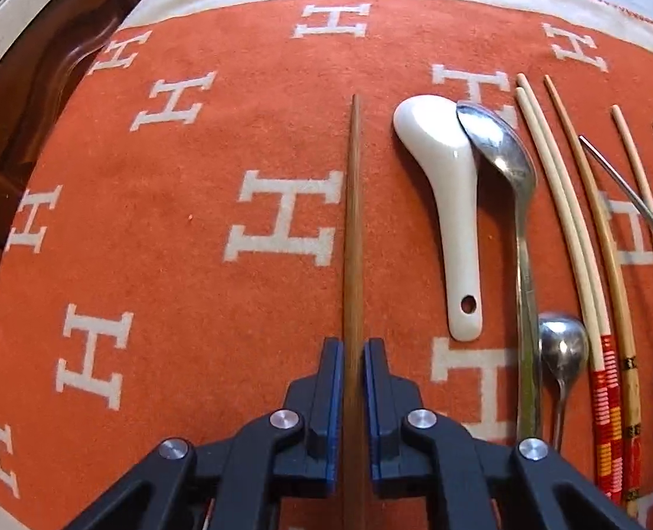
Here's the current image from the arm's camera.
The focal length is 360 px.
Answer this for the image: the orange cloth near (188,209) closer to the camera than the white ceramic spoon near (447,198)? No
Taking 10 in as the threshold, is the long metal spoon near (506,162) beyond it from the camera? No
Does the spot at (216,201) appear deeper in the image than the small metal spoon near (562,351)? Yes
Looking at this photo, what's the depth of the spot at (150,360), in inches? Around 5.5 in
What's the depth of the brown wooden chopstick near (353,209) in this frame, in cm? Around 15.0 cm
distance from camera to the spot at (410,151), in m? Around 0.148 m
